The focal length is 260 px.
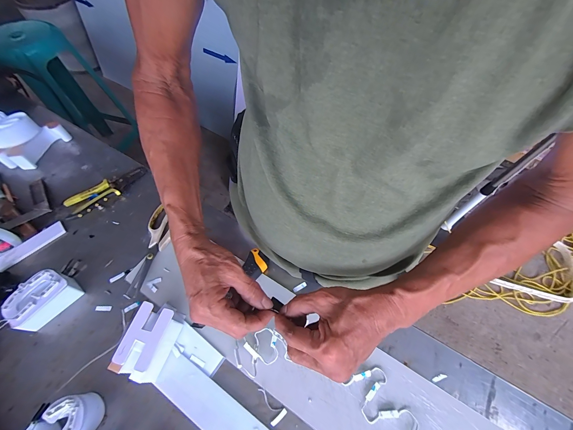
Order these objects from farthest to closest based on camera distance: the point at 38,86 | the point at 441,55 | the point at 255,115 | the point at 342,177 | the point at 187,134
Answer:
the point at 38,86 → the point at 187,134 → the point at 255,115 → the point at 342,177 → the point at 441,55

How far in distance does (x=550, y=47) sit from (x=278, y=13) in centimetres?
16.0

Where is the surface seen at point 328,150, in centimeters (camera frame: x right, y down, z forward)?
(3.9, -6.0, 23.8)

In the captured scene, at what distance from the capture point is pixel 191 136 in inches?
13.88

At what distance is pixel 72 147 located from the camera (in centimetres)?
63.7

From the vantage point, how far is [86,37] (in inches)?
78.45

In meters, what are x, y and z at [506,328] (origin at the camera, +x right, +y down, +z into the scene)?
(0.964, 0.496, 1.124)

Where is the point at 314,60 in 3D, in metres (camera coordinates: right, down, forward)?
(0.019, -0.108, 0.180)

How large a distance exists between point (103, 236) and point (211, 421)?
1.248 feet

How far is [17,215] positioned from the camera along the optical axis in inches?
19.83

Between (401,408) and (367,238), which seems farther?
(401,408)

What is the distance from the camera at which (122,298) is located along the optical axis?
439 millimetres

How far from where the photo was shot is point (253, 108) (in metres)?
0.283

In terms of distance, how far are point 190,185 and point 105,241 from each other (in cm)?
29.3

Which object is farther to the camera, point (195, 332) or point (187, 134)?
point (195, 332)

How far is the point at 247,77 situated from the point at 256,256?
0.932 ft

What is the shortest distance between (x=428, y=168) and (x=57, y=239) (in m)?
0.634

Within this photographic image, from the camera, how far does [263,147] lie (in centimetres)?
27.6

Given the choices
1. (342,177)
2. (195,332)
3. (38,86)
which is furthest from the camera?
(38,86)

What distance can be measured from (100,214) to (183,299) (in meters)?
0.264

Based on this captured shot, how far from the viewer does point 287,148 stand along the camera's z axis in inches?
10.24

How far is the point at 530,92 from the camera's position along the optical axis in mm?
156
